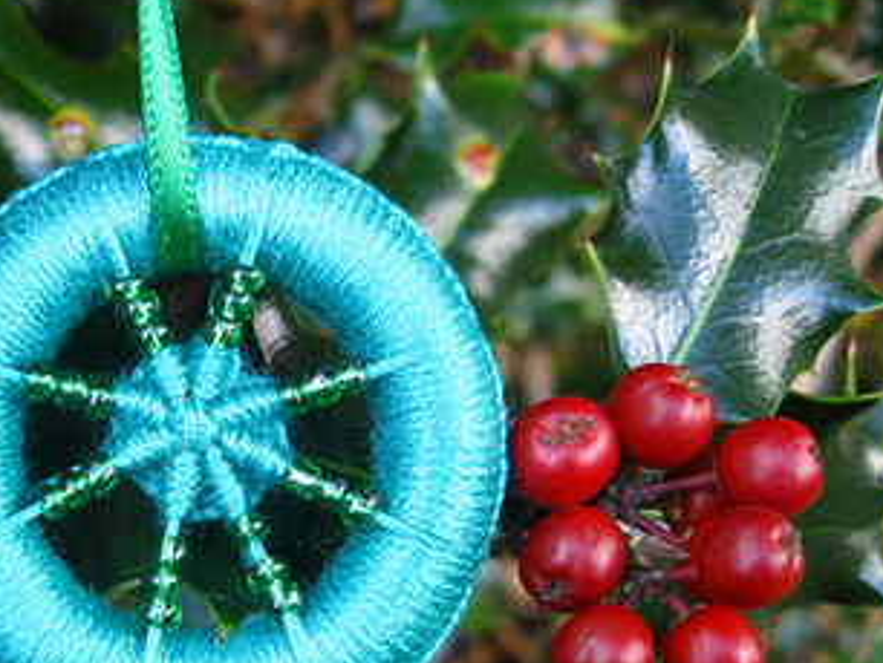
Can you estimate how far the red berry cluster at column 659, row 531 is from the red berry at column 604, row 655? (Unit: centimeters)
about 1.3 centimeters
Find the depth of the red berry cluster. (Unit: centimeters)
about 10.8 centimeters
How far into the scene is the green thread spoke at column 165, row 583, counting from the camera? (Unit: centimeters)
about 10.3 centimeters
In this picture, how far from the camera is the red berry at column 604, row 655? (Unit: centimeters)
about 10.1 centimeters
